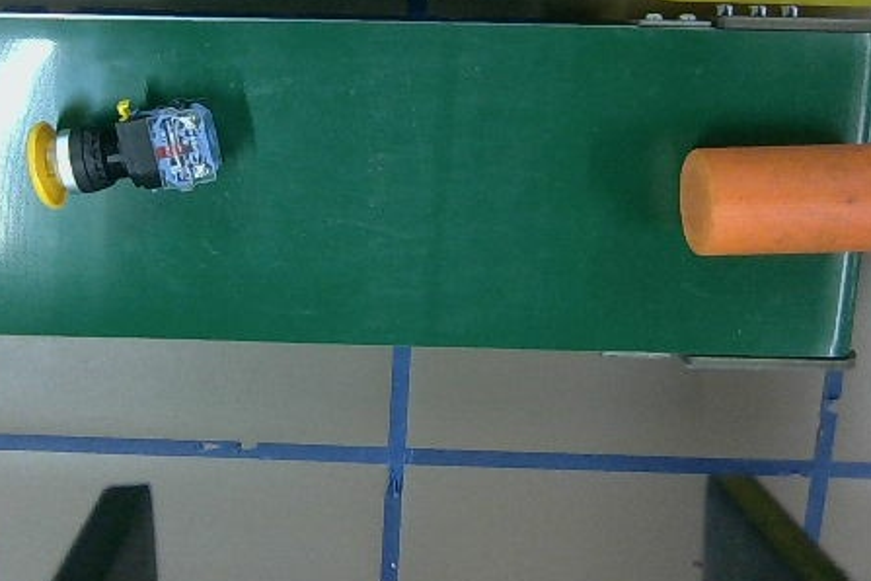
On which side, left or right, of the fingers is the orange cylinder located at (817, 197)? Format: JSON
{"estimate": "right"}
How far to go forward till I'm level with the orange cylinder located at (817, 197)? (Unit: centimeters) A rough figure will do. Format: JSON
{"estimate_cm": 22}
